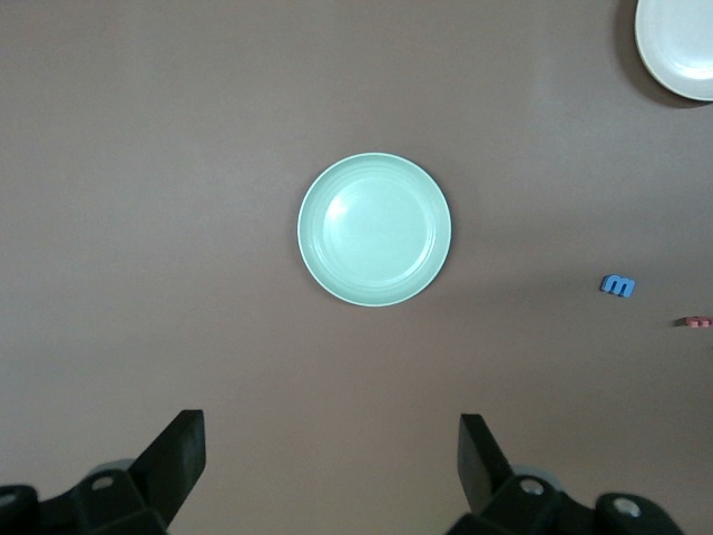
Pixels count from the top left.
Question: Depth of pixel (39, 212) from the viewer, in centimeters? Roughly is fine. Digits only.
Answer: 60

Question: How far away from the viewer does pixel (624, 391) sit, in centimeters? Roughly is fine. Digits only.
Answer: 61

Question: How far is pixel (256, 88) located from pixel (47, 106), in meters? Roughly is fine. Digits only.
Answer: 0.29

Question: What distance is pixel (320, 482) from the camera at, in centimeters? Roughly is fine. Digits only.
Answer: 65

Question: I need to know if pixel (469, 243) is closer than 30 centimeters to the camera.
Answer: no

